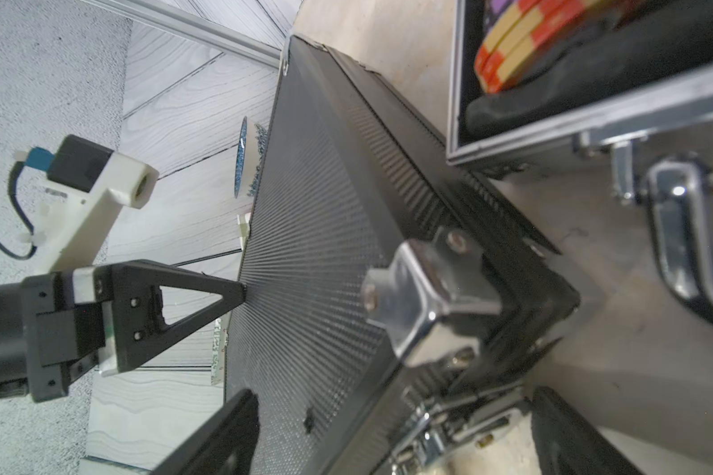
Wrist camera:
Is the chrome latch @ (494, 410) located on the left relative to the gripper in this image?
no
